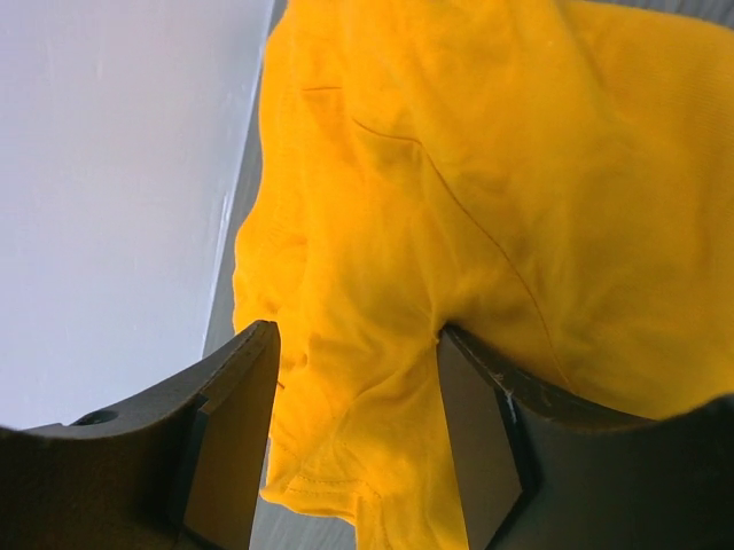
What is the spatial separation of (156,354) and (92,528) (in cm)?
28.1

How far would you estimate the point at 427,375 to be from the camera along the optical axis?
14.6 centimetres

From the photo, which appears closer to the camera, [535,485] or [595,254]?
[535,485]

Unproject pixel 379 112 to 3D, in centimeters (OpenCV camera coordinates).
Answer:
(0.3, -4.9, 13.3)

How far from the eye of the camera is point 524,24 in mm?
108

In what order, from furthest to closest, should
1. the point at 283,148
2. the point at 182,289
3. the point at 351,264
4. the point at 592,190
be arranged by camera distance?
the point at 182,289, the point at 283,148, the point at 351,264, the point at 592,190

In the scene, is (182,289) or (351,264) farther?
(182,289)

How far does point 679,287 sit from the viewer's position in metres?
0.10

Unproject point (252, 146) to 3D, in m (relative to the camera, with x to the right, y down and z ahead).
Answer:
(-0.061, -0.070, 0.238)

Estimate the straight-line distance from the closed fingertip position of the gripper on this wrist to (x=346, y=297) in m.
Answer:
0.01

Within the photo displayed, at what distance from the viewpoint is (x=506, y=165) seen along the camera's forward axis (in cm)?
11.4

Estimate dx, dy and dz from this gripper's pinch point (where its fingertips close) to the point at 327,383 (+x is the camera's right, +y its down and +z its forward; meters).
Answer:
(-0.011, 0.019, 0.011)

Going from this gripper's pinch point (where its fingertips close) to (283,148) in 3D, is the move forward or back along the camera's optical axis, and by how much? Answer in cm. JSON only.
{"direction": "forward", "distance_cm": 2.1}

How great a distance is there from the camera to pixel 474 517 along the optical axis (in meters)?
0.10

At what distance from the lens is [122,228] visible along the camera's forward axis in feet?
0.76

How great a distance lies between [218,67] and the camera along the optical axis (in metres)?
0.21

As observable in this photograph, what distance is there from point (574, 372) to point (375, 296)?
0.197 ft

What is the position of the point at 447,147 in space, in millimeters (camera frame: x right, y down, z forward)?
(21, -35, 119)

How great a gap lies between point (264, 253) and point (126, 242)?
0.11 meters

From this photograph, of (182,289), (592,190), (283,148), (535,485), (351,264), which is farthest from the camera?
(182,289)

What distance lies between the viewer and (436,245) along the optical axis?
0.13 m

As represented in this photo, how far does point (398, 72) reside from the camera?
126mm

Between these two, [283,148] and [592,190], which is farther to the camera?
[283,148]

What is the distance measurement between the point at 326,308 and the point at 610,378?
8.6 cm

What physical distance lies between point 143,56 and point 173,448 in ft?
0.59

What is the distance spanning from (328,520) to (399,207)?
7.09 inches

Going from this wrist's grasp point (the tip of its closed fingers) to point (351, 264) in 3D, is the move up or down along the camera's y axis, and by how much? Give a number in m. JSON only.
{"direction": "up", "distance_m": 0.022}
